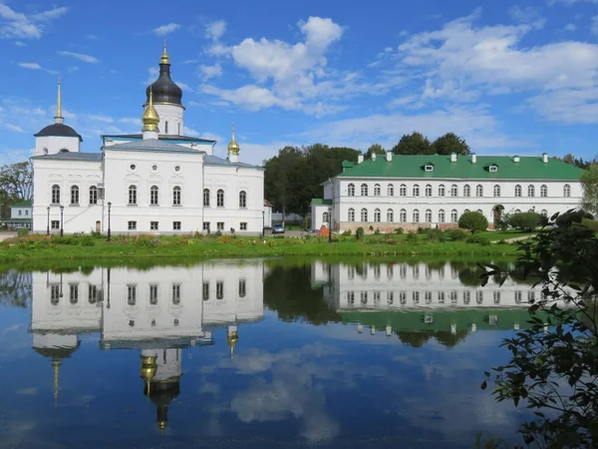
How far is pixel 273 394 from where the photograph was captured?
696 cm

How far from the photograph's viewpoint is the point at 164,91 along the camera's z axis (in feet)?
155

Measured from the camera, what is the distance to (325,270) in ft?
72.8

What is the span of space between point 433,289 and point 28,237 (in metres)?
24.0

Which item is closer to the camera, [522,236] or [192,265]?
[192,265]

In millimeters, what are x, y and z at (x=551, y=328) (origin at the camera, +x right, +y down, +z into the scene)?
(4811, 1983, 9812)

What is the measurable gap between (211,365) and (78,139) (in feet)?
151

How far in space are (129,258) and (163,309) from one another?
14.7 meters

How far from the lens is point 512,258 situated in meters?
27.8

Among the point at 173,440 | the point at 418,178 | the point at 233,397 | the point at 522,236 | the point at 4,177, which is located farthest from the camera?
the point at 4,177

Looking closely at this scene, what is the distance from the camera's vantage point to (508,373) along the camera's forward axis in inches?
146

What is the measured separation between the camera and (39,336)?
10.1 m

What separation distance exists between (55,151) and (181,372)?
46672 mm

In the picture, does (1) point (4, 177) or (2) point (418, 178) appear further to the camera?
(1) point (4, 177)

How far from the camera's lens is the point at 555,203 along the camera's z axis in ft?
161

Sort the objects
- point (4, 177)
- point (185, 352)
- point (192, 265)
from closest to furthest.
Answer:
1. point (185, 352)
2. point (192, 265)
3. point (4, 177)

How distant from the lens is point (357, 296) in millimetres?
15203

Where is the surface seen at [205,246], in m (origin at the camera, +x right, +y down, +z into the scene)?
(-5.30, 1.28, 29.33)

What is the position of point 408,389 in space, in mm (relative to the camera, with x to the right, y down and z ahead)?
(1509, 2281, 7125)

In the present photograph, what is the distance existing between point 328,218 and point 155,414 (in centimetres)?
4475

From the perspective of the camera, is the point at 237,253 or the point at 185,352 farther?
the point at 237,253

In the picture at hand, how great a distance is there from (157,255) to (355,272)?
11.5 m

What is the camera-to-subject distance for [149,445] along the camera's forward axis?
214 inches
